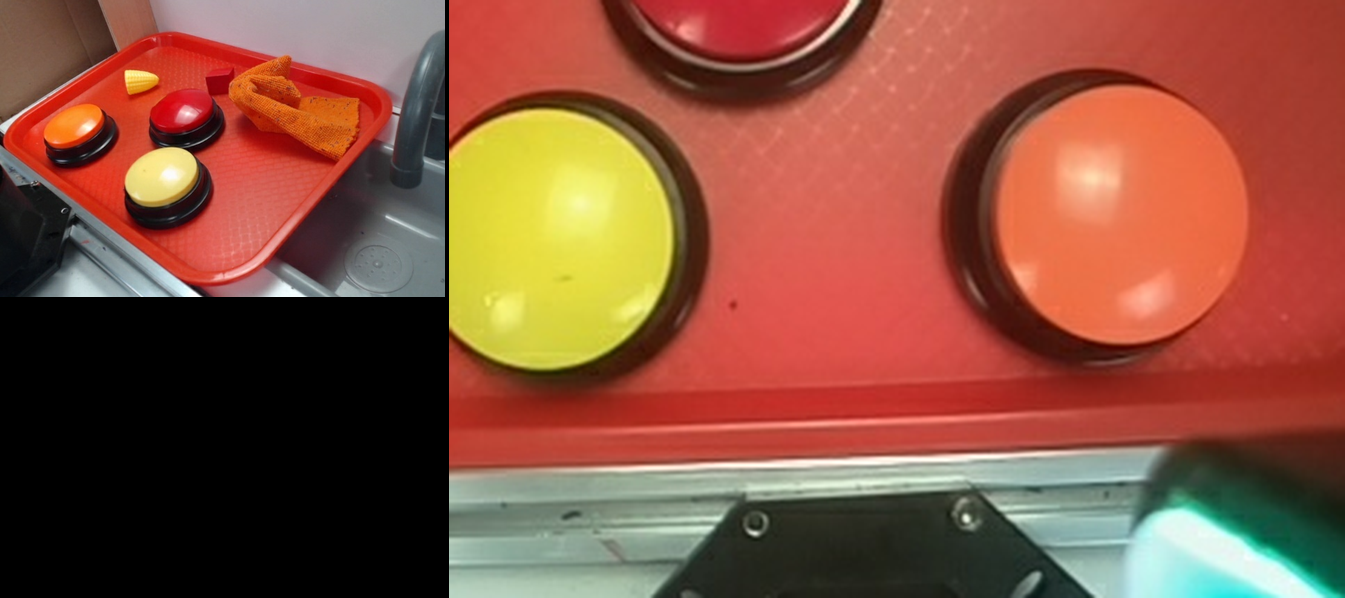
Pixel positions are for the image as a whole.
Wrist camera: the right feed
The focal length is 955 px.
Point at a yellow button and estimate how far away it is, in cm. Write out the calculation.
Pixel: (556, 241)
Opposite edges: (556, 96), (556, 376)
Span in pixels = 376 - 96 = 280 px
Real span ≈ 7.5 cm
Depth = focal length · real span / span in pixels = 955 · 7.5 / 280 = 25.6 cm
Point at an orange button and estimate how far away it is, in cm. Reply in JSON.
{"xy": [1116, 209], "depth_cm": 25.1}
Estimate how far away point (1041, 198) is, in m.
0.252
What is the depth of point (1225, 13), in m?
0.291
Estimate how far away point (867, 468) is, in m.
0.274
